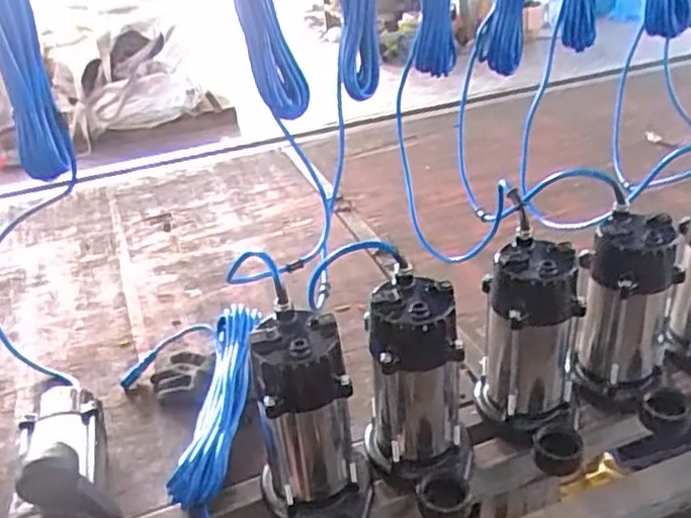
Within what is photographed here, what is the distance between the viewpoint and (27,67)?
0.725 m

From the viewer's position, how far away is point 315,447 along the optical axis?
780mm

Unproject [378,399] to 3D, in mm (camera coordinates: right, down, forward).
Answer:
(39, 164, 805)

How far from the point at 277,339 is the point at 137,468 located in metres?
0.322

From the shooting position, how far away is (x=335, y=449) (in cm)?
79.0

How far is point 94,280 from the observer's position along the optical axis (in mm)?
1181

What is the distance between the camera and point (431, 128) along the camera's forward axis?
1.570 m

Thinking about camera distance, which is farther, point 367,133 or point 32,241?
point 367,133

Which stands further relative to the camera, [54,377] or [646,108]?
[646,108]

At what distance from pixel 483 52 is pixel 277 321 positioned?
57.8cm

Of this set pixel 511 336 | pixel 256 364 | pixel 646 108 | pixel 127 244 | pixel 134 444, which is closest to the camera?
pixel 256 364

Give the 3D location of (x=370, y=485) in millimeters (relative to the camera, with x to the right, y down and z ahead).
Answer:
(28, 250, 758)

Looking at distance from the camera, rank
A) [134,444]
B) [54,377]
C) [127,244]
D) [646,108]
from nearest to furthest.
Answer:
[134,444] < [54,377] < [127,244] < [646,108]

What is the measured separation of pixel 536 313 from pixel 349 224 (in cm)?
64.1

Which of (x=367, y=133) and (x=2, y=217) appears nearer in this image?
(x=2, y=217)

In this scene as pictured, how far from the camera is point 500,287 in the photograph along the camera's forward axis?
741 millimetres

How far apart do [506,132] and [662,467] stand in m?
0.825

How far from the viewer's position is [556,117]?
1.409 m

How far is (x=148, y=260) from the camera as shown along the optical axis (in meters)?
1.242

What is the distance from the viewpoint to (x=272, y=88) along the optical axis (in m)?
0.877

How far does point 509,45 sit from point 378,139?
56.6 cm

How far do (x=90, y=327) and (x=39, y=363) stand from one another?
0.099 m

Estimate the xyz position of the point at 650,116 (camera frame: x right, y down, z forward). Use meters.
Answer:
(0.678, -0.317, 1.531)
